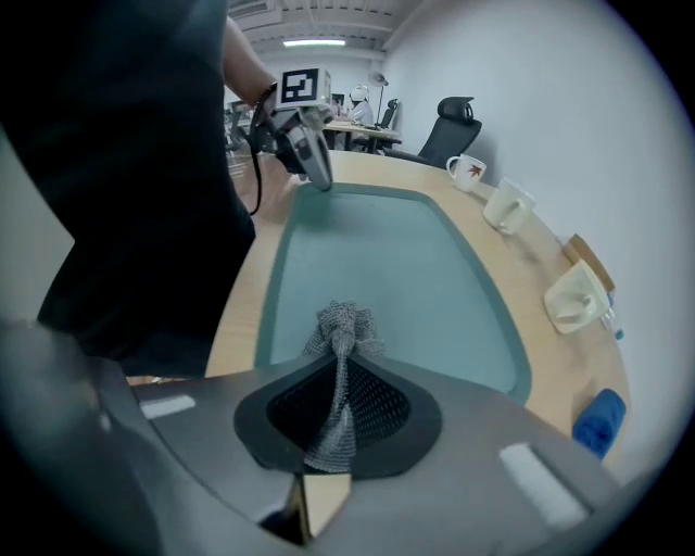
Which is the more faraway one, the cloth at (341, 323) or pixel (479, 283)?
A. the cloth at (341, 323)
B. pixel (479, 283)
B

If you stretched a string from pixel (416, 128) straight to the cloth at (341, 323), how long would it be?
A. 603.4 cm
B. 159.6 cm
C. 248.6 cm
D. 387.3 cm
C

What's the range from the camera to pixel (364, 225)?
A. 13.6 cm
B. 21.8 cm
B

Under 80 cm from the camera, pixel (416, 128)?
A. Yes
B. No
B

